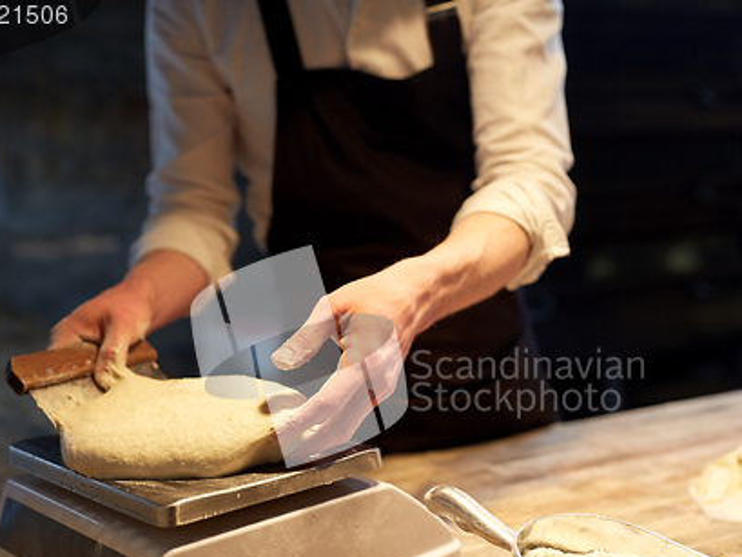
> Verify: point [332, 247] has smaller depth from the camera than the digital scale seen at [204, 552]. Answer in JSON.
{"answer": false}
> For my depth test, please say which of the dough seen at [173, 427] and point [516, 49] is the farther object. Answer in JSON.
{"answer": "point [516, 49]"}
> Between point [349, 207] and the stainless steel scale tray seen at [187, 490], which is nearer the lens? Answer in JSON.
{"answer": "stainless steel scale tray seen at [187, 490]"}
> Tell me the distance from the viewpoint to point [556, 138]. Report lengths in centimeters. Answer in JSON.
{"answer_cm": 129.9}
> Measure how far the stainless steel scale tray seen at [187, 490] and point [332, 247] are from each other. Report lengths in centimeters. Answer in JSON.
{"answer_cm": 58.6}
